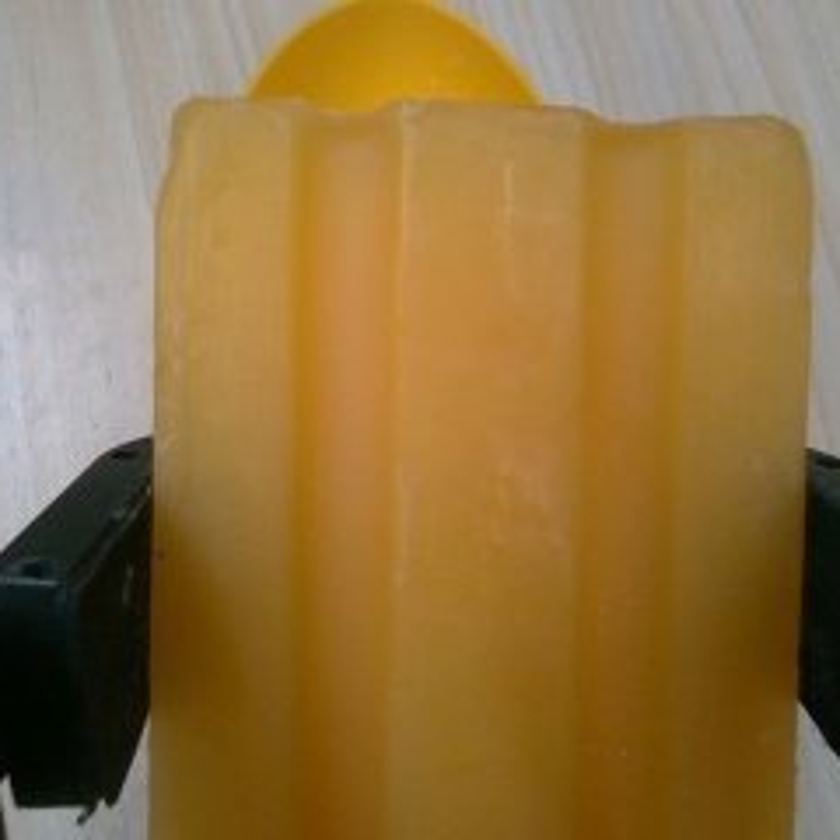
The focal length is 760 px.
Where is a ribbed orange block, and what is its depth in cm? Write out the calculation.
Pixel: (484, 327)
Opposite edges: (158, 469), (802, 475)
Size in pixels = √((802 − 158)² + (475 − 469)²) = 644 px
Actual size ≈ 6.5 cm
Distance = focal length × actual size / size in pixels = 760 × 6.5 / 644 = 7.7 cm
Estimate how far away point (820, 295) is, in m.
0.213
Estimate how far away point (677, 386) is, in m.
0.075
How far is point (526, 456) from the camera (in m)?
0.075
